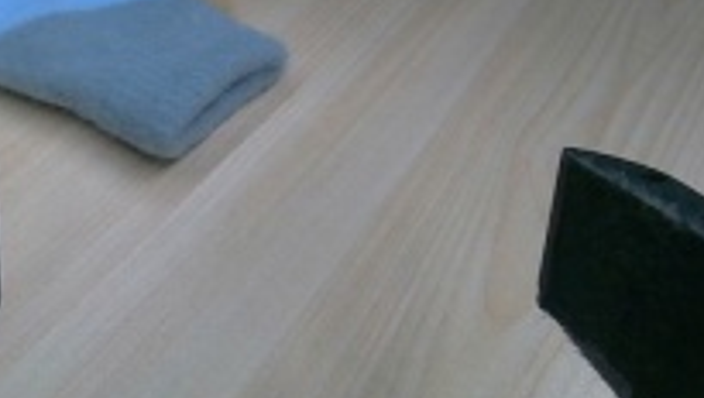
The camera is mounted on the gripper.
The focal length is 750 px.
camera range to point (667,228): 3.3 inches
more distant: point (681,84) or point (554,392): point (681,84)
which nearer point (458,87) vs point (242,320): point (242,320)
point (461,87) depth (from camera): 9.2 inches
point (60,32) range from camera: 7.7 inches
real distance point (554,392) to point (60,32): 6.0 inches
